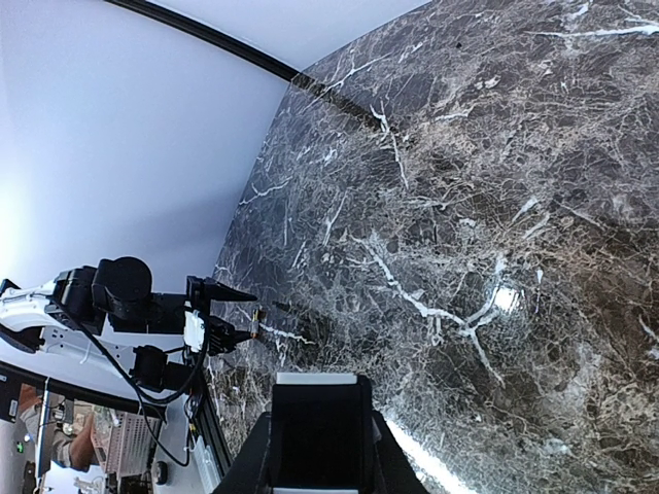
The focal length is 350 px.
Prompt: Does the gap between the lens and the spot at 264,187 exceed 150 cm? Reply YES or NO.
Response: NO

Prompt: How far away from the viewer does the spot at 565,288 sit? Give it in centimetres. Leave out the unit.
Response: 16.7

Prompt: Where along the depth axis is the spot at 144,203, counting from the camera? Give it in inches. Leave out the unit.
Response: 30.6

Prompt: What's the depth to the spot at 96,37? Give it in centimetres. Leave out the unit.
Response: 64.2

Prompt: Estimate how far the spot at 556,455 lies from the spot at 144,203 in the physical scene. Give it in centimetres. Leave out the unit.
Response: 87.2

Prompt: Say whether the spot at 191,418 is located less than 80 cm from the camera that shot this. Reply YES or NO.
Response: YES

